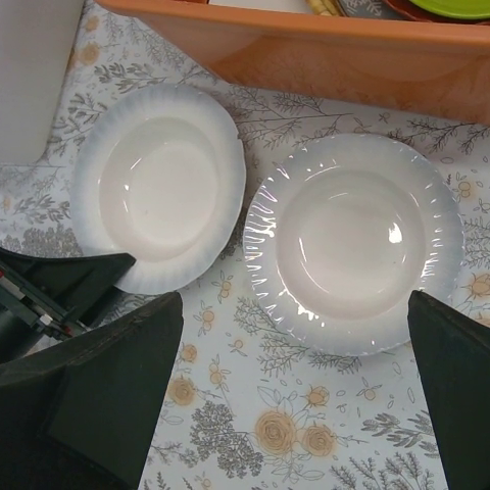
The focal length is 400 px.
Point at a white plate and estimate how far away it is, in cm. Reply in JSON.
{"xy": [353, 227], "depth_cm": 35.3}
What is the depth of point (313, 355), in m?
0.365
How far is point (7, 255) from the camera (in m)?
0.353
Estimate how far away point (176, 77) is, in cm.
44.1
